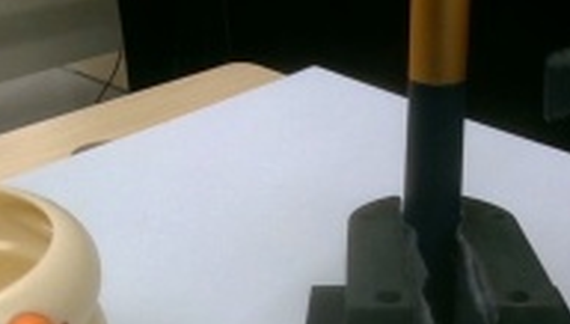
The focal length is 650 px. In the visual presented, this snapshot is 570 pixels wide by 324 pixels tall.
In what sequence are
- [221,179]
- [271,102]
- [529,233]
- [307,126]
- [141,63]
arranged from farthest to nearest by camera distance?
[141,63], [271,102], [307,126], [221,179], [529,233]

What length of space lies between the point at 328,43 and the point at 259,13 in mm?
222

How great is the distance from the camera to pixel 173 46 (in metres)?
1.542

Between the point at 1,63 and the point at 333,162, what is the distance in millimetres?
1397

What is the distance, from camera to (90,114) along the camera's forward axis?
60.1 cm

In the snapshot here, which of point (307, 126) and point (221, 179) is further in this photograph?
point (307, 126)

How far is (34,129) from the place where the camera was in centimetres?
56.7

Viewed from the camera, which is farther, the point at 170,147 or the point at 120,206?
the point at 170,147

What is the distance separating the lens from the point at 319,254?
1.288 ft

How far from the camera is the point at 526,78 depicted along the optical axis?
1.024 meters

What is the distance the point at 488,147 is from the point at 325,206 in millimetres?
179

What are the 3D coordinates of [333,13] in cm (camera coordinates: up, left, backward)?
(29.6, -10.3, -131.6)

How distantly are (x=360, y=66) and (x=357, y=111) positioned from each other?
0.736 m

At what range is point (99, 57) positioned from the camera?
2094 millimetres

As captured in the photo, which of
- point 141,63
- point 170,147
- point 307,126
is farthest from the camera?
point 141,63

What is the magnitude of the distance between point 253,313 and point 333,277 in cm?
5.5

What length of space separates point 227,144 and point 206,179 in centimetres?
5.6

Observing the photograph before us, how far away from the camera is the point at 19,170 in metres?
0.505

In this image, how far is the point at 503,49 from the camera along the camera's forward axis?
103.6 centimetres

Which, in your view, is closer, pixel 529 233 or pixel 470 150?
pixel 529 233

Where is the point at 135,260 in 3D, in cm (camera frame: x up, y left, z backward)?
(-5.7, 8.5, -38.0)

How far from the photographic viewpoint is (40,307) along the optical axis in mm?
204

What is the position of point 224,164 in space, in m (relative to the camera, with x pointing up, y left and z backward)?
(-0.003, 0.043, -0.486)
